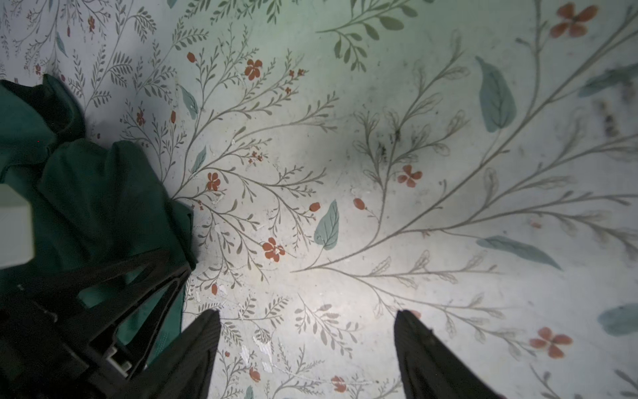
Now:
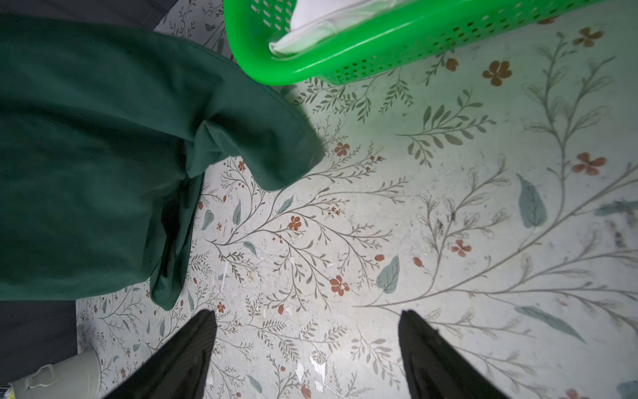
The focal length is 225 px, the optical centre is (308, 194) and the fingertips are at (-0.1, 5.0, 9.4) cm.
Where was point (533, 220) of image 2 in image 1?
[498, 120]
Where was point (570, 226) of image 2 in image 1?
[546, 119]
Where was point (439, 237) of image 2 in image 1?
[382, 166]
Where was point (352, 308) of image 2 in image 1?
[291, 274]
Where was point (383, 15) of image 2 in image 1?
out of view
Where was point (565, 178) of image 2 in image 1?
[541, 50]
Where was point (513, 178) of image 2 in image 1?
[471, 65]
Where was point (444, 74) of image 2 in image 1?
out of view
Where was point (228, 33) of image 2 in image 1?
out of view
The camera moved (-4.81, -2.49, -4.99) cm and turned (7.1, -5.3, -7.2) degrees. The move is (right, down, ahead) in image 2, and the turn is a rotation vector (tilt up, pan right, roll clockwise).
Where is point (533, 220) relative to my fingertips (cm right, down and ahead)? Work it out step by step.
In image 1: (498, 120)
Lens distortion: small, but non-square pixels can throw off triangulation
Estimated depth ≈ 15.3 cm
Right of the camera = (x - centre x) · depth / focal length = (533 - 308) · 15.3 / 225 = 15.3 cm
Down from the camera = (y - centre y) · depth / focal length = (220 - 194) · 15.3 / 225 = 1.8 cm
From the fingertips = (right, down, depth) - fingertips = (15.3, 1.8, 15.3) - (-0.1, 5.0, 9.4) = (15.4, -3.2, 5.9) cm
Would closing now pinch that exact spot? no
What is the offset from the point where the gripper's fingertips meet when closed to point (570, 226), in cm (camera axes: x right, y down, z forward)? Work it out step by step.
In image 1: (546, 119)
Lens distortion: small, but non-square pixels can throw off triangulation
Estimated depth ≈ 14.4 cm
Right of the camera ≈ 16.9 cm
Down from the camera ≈ 1.9 cm
From the fingertips = (right, down, depth) - fingertips = (16.9, 1.9, 14.4) - (-0.1, 5.0, 9.4) = (17.0, -3.1, 5.0) cm
Would closing now pinch that exact spot? no
